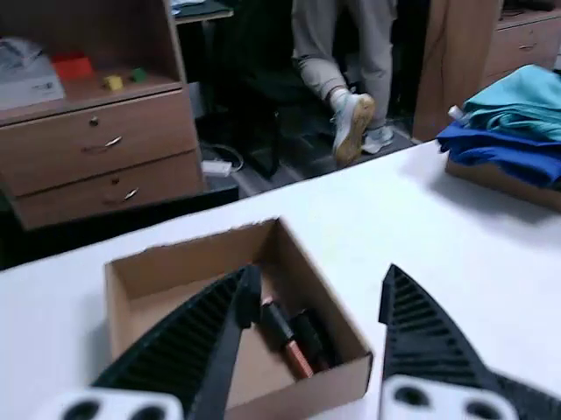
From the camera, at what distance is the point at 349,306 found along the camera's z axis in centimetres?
31.7

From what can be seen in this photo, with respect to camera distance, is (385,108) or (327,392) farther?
(385,108)

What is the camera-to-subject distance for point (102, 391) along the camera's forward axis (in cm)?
7.5

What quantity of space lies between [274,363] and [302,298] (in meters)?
0.054

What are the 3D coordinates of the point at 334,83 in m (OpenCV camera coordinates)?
(0.187, -0.372, 1.215)

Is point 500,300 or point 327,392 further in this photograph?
point 500,300

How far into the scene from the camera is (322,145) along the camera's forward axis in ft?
5.037

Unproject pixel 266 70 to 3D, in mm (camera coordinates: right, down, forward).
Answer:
(-21, -455, 1340)

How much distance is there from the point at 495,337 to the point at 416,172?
0.691 ft

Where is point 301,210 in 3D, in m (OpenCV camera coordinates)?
(0.030, 0.005, 0.406)

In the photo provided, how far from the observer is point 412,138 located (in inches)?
64.10

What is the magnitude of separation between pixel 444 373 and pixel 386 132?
1.556 meters

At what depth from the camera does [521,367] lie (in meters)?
0.281

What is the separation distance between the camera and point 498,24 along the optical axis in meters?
1.238

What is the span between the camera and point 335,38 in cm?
136.8

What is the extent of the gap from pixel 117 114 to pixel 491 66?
118.6 centimetres

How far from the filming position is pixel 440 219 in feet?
1.305

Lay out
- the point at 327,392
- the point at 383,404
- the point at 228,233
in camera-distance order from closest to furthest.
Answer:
the point at 383,404
the point at 327,392
the point at 228,233

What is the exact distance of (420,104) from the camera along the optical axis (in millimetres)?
1573

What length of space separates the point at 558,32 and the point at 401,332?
1.771 metres

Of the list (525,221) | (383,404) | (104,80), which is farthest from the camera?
(104,80)

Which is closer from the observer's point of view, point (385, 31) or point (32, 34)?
point (32, 34)

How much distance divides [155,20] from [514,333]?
0.931 metres
